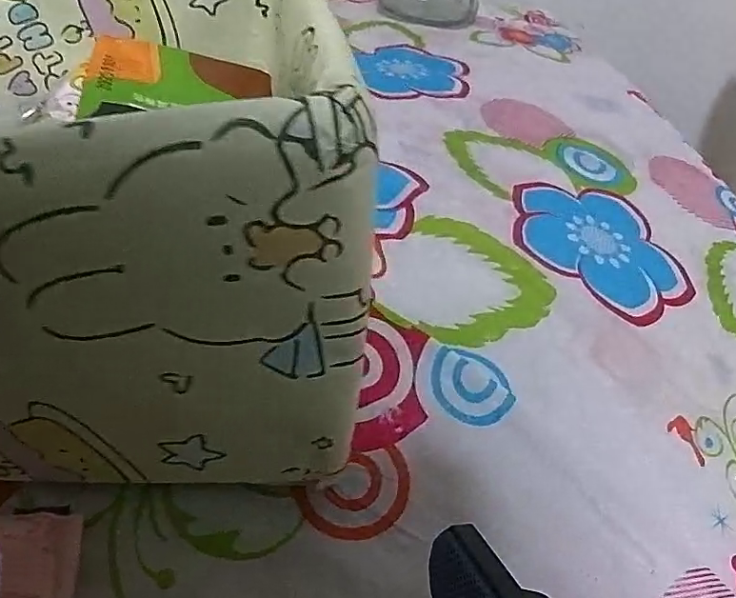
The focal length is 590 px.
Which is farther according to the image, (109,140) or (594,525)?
(594,525)

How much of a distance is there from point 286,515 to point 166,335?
6.4 centimetres

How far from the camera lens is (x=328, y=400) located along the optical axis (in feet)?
0.359

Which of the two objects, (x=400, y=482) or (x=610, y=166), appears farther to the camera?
(x=610, y=166)

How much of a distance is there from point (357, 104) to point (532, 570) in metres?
0.112

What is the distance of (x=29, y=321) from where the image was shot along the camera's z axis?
3.22 inches

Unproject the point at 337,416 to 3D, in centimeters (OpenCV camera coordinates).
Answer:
(-0.6, 2.3, 11.3)

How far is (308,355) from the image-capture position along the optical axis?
0.099m

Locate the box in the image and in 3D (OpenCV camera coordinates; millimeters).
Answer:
(75, 290), at (-43, -2, 80)

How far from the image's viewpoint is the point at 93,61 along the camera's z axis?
0.133m

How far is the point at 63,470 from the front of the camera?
0.116 metres

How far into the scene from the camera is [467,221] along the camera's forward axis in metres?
0.224

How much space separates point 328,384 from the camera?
0.106 meters

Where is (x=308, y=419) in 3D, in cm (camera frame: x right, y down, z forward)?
(-1.1, 2.3, 11.2)

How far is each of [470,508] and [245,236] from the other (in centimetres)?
9.5

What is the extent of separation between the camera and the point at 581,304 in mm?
198

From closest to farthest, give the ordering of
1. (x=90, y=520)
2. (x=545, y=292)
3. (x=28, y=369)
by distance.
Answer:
(x=28, y=369)
(x=90, y=520)
(x=545, y=292)

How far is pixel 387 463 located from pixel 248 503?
0.120ft
